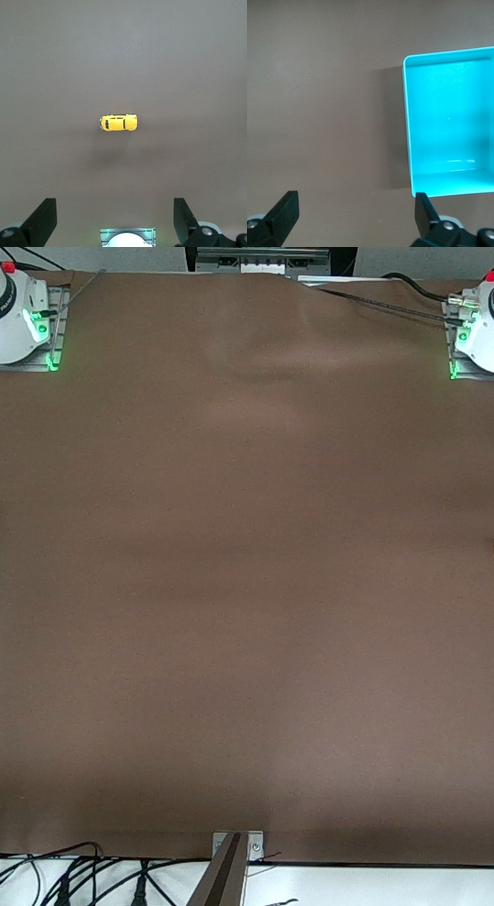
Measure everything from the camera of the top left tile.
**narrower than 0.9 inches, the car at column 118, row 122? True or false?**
false

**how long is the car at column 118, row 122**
4.3 inches

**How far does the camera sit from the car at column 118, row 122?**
22.5 inches

